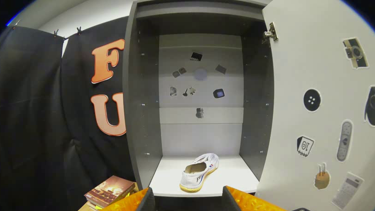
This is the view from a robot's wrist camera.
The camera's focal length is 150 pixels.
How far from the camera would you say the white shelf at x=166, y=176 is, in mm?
approx. 427 millimetres
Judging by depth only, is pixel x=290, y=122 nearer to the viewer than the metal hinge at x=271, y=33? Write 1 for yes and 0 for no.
1
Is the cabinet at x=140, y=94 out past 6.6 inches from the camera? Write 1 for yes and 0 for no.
1
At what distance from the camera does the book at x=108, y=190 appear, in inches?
approx. 21.7 inches
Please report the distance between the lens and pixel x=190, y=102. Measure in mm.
approx. 602 millimetres
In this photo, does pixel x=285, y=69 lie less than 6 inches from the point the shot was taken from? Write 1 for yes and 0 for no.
0
